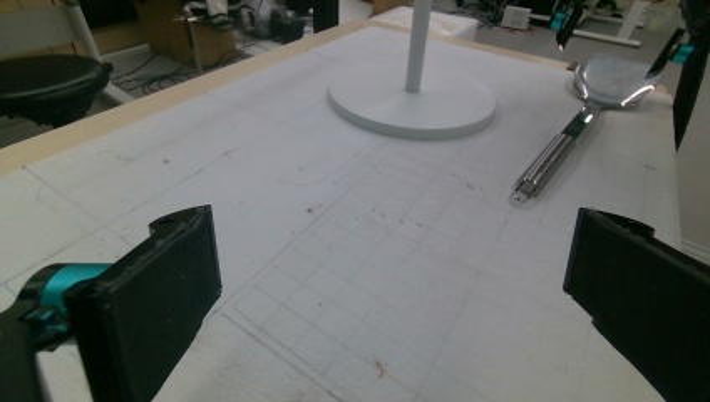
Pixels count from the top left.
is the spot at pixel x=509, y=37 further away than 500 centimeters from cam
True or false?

false

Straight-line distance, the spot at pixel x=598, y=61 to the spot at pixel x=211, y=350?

approx. 59.4 centimeters

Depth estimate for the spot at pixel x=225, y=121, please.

approx. 40.5 centimeters

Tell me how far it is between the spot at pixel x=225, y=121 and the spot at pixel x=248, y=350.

approx. 27.8 centimeters

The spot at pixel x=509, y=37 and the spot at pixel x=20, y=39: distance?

approx. 301.4 centimeters

